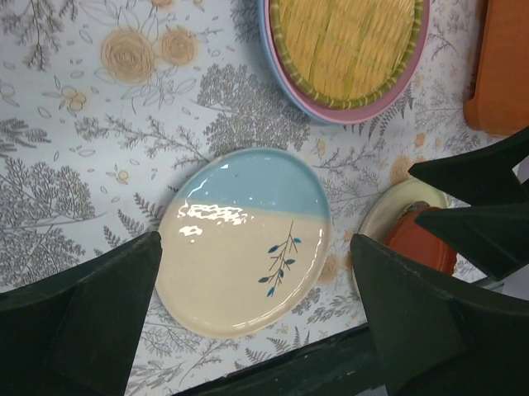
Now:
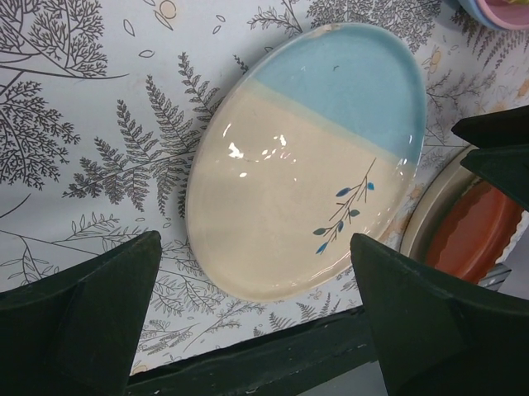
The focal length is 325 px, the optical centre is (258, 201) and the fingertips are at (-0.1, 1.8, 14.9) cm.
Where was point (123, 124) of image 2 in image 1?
[108, 238]
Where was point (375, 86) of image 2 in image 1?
[273, 177]
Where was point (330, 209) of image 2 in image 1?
[267, 263]
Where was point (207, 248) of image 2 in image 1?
[177, 304]
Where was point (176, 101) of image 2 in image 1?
[137, 219]
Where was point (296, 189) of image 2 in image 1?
[233, 255]
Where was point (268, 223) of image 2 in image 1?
[219, 281]
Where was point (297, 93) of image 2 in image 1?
[213, 197]
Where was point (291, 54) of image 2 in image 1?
[202, 177]
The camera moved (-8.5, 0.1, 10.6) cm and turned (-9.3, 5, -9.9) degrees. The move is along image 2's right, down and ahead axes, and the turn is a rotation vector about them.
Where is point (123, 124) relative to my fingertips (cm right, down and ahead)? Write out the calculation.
Match in image 1: (108, 238)
Lens distortion: small
Without the rotation = (108, 238) rotated by (9.3, -5, 9.9) degrees = (72, 156)
Parallax in x = 72 − 123 = -51 px
Pixels from centre = 72 − 258 = -186 px
Depth = (focal length × move right − pixels from centre × move ahead) / parallax = (325 × (-8.5) − (-186) × 10.6) / (-51) = (-2762.5 − (-1971.6)) / (-51) = -790.9 / (-51) = 15.5 cm
Right of the camera = (x − centre x) × depth / focal length = (123 − 258) × 15.5 / 325 = -6.4 cm
Down from the camera = (y − centre y) × depth / focal length = (124 − 201) × 15.5 / 325 = -3.7 cm
From the fingertips = (right, down, depth) − fingertips = (-6.4, -3.7, 15.5) − (-0.1, 1.8, 14.9) = (-6.3, -5.5, 0.6) cm
Between the fingers? no
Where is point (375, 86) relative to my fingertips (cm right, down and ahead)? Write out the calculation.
Match in image 1: (273, 177)
Lens distortion: small
Without the rotation = (273, 177) rotated by (9.3, -5, 9.9) degrees = (253, 124)
Parallax in x = 253 − 375 = -122 px
Pixels from centre = 253 − 258 = -5 px
Depth = (focal length × move right − pixels from centre × move ahead) / parallax = (325 × (-8.5) − (-5) × 10.6) / (-122) = (-2762.5 − (-53)) / (-122) = -2709.5 / (-122) = 22.2 cm
Right of the camera = (x − centre x) × depth / focal length = (375 − 258) × 22.2 / 325 = 8.0 cm
Down from the camera = (y − centre y) × depth / focal length = (86 − 201) × 22.2 / 325 = -7.9 cm
From the fingertips = (right, down, depth) − fingertips = (8.0, -7.9, 22.2) − (-0.1, 1.8, 14.9) = (8.1, -9.7, 7.3) cm
Between the fingers? no
